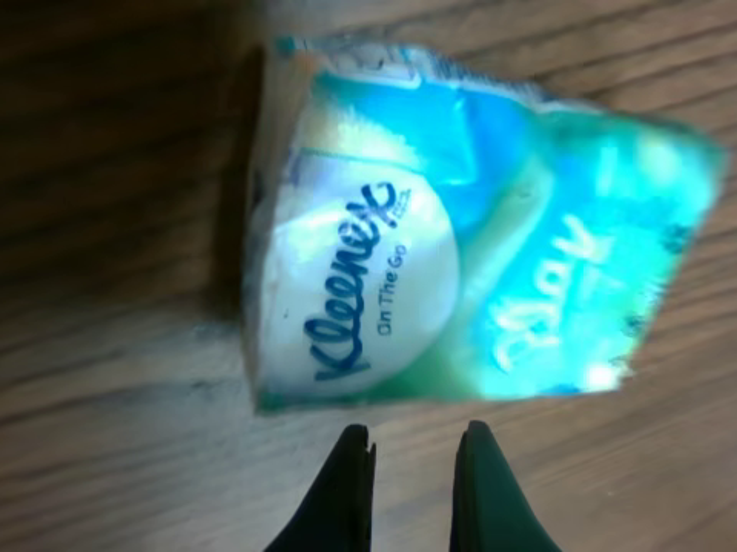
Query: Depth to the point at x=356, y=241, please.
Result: 0.069m
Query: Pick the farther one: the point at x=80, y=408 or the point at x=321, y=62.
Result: the point at x=80, y=408
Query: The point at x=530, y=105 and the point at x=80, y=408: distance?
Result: 0.095m
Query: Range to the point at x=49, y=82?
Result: 0.070m
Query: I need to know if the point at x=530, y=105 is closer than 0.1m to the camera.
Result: yes
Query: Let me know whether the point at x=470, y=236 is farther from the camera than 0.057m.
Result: yes
